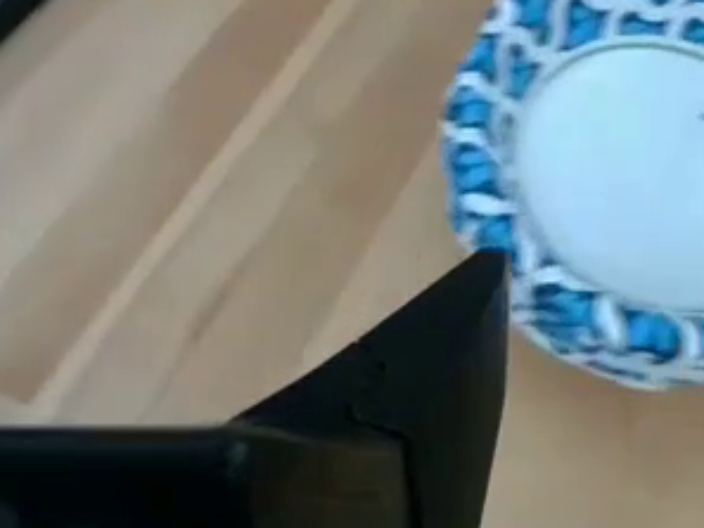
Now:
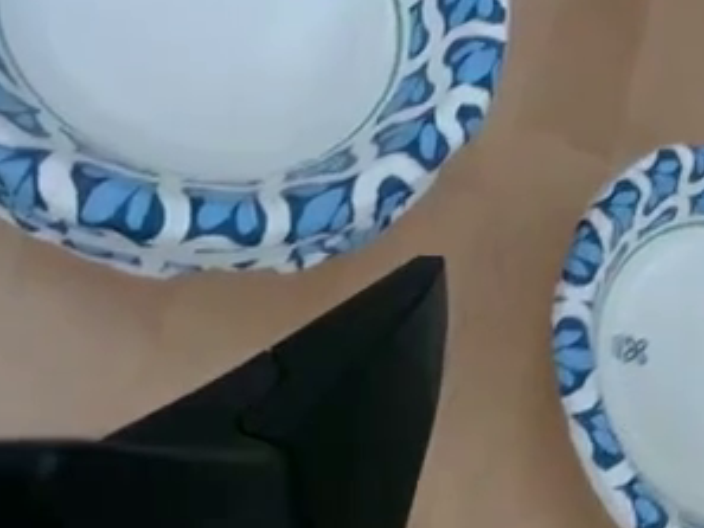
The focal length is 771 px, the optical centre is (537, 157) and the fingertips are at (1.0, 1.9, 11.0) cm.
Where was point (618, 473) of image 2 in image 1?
out of view
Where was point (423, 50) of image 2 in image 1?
out of view
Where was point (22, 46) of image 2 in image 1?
[544, 215]
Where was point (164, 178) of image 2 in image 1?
[663, 310]
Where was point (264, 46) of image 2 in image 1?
[698, 196]
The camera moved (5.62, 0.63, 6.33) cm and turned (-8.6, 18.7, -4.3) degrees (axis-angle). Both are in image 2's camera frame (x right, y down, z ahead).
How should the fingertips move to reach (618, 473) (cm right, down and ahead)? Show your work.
Match in image 1: out of view, so can't triangulate
Estimated depth ~ 25.3 cm
Right of the camera = (x - centre x) * depth / focal length = (618 - 537) * 25.3 / 771 = 2.7 cm
Down from the camera = (y - centre y) * depth / focal length = (473 - 157) * 25.3 / 771 = 10.4 cm
Offset = (right, down, depth) - fingertips = (2.7, 10.4, 25.3) - (1.0, 1.9, 11.0) = (1.7, 8.5, 14.3) cm
Between the fingers? no
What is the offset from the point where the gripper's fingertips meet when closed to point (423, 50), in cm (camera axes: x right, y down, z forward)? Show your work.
Match in image 1: out of view, so can't triangulate
Estimated depth ~ 26.9 cm
Right of the camera = (x - centre x) * depth / focal length = (423 - 537) * 26.9 / 771 = -4.0 cm
Down from the camera = (y - centre y) * depth / focal length = (50 - 157) * 26.9 / 771 = -3.7 cm
Offset = (right, down, depth) - fingertips = (-4.0, -3.7, 26.9) - (1.0, 1.9, 11.0) = (-5.0, -5.6, 15.9) cm
Between the fingers? no
